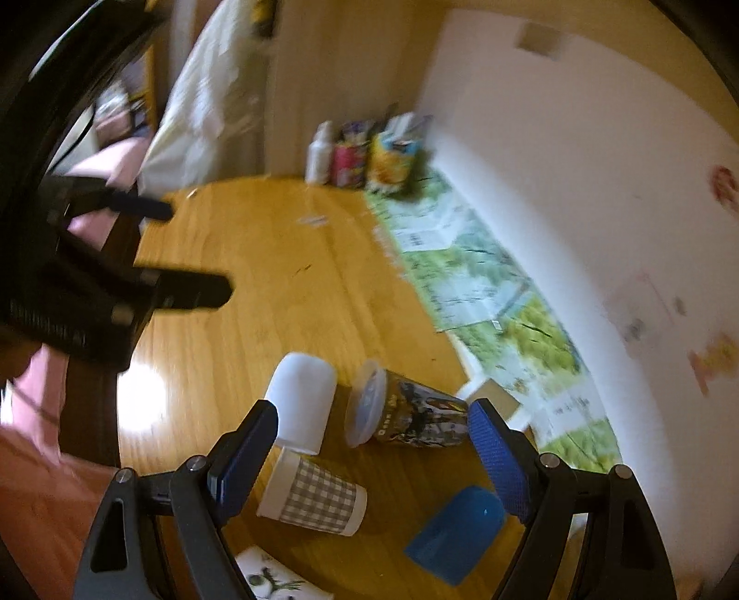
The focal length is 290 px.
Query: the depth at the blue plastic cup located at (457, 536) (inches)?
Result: 7.9 in
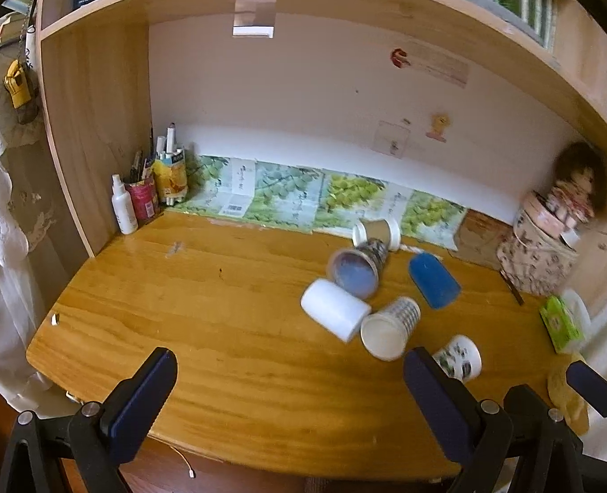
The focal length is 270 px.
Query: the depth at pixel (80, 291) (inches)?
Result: 14.4 in
